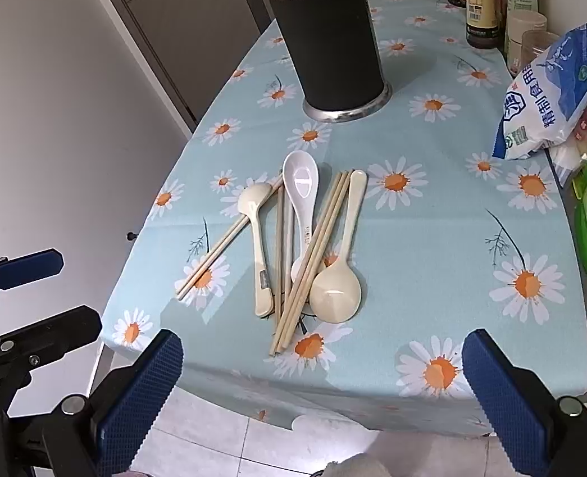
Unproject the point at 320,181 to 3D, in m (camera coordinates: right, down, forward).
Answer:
(0.028, -0.059, 0.354)

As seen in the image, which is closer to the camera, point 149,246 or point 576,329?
point 576,329

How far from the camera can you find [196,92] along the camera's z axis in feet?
5.666

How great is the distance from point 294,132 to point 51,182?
1288 mm

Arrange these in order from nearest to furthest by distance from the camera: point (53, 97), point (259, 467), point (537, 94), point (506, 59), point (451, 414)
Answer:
point (451, 414), point (537, 94), point (506, 59), point (259, 467), point (53, 97)

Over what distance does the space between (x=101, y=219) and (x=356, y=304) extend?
1.549m

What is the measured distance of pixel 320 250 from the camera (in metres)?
0.297

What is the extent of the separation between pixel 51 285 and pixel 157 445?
0.787 meters

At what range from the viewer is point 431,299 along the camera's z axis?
244mm

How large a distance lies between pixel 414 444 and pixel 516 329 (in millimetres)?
903

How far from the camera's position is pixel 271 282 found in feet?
0.992

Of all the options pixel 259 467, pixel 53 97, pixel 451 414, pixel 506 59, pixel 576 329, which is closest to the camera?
pixel 576 329

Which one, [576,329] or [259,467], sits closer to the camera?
[576,329]

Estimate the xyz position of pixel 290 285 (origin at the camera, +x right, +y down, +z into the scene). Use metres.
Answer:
(-0.003, 0.040, 0.292)

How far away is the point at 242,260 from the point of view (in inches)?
12.90

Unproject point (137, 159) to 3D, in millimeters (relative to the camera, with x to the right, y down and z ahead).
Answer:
(-827, -411, 1659)

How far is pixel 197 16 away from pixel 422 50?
1.318 m

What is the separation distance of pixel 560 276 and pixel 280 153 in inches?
12.77

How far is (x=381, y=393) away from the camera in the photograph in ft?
0.720

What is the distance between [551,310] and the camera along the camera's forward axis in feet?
0.659

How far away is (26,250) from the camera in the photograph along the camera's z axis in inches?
42.64

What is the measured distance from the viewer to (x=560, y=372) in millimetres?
174

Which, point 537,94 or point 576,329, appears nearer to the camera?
point 576,329
